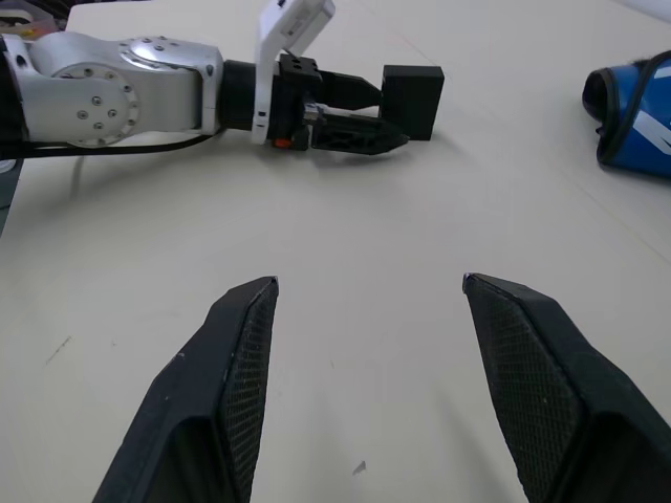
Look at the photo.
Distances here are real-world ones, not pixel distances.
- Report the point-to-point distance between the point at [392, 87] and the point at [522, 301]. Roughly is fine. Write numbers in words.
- twenty-five centimetres
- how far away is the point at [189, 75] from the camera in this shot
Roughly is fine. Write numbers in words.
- twenty-six centimetres
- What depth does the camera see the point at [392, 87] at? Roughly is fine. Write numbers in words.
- thirty centimetres
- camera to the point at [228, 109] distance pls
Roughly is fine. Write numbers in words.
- twenty-eight centimetres
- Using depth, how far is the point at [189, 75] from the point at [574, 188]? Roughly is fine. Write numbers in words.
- twenty-eight centimetres
